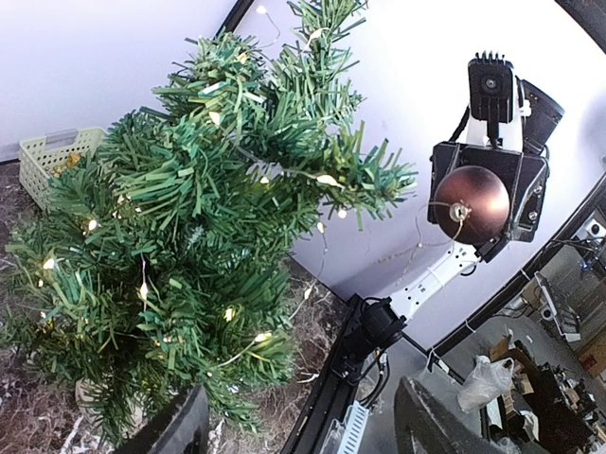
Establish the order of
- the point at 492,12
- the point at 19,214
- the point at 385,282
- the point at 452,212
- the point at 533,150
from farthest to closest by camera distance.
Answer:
the point at 385,282
the point at 492,12
the point at 19,214
the point at 533,150
the point at 452,212

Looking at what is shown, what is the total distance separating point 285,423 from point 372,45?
795 millimetres

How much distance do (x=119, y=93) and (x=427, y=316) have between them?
97.0 centimetres

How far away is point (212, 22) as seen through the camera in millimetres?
724

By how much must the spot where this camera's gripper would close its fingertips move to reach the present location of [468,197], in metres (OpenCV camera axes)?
(0.094, -0.071, 0.071)

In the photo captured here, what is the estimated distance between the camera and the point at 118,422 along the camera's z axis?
0.526 ft

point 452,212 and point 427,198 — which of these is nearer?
point 452,212

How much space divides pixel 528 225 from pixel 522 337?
13.544 ft

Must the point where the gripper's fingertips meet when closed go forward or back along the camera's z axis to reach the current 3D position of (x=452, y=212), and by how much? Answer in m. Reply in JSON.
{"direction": "forward", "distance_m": 0.078}

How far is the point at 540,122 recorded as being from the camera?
24.1 cm

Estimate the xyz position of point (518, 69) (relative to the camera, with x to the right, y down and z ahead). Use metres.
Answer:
(0.513, -0.364, 0.560)

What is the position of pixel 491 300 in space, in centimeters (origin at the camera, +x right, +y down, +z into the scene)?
(50.9, 18.6, 72.0)

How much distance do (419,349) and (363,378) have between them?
304 mm

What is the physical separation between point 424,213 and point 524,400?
3.187 m

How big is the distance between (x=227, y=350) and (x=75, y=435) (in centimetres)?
28.4

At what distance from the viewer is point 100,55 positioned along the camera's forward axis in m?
0.522

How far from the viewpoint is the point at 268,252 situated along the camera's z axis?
18.4 cm

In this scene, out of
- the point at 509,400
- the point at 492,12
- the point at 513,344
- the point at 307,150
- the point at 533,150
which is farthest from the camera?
the point at 513,344

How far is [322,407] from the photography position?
0.503m

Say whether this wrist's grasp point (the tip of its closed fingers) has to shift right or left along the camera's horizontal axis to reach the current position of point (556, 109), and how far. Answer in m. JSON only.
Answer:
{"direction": "right", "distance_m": 0.248}

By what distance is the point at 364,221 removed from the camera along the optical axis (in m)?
0.812

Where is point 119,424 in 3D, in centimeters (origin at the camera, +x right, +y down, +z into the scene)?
(-11.2, 12.5, 16.1)

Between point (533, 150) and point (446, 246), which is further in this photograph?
point (446, 246)

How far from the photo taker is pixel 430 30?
612mm

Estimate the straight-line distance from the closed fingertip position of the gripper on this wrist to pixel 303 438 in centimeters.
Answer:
43.6

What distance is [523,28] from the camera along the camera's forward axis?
20.51 inches

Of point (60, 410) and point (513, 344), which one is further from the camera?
point (513, 344)
